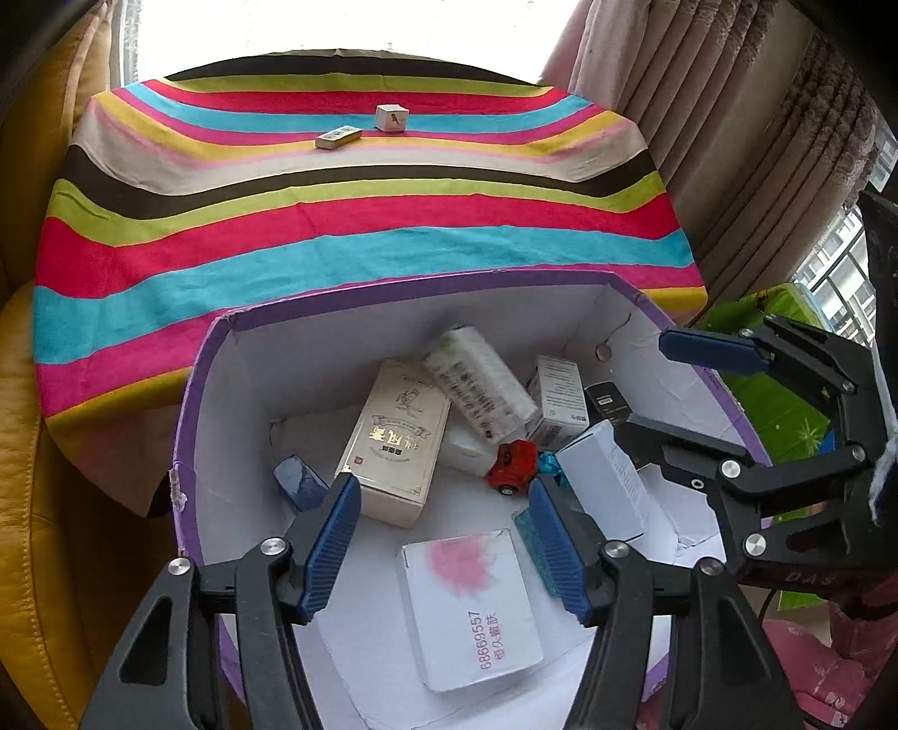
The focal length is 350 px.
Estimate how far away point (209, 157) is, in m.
0.28
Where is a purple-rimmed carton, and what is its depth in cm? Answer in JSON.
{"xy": [392, 280], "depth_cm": 18.0}
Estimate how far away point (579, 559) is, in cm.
7.0
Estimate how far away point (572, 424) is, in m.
0.24
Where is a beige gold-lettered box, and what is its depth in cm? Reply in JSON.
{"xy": [398, 443], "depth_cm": 18.8}
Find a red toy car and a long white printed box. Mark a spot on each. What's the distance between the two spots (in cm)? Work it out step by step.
Red toy car: pixel (511, 466), depth: about 23.1 cm
Long white printed box: pixel (477, 387), depth: about 21.4 cm
Offset across the image: about 6.0 cm
Depth offset = 23.1 - 21.4 = 1.7 cm
Straight-line distance = sqrt(offset across the image^2 + depth offset^2) = sqrt(6.0^2 + 1.7^2) = 6.2 cm
